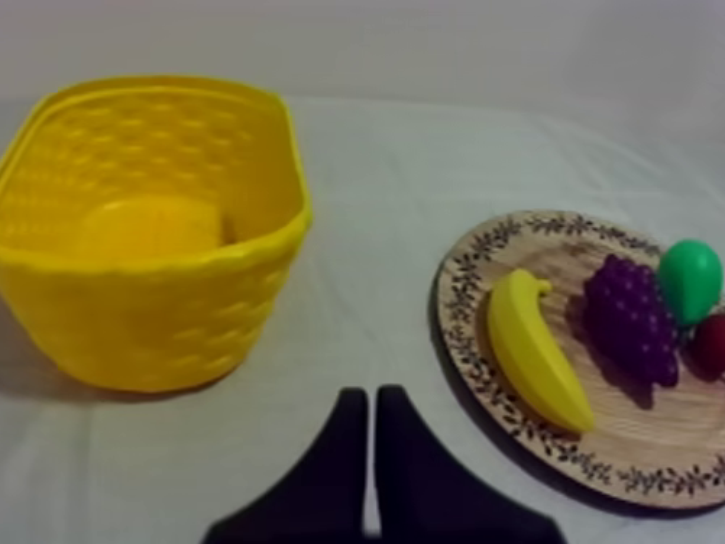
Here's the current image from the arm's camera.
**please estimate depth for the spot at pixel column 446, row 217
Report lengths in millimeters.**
519 millimeters

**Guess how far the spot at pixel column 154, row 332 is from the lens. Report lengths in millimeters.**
272 millimeters

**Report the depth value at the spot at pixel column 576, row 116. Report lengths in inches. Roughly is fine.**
31 inches

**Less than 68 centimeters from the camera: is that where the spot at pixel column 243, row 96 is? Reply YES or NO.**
YES

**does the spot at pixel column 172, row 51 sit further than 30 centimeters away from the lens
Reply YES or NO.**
YES

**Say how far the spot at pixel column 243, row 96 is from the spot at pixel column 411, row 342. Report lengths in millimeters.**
226 millimeters

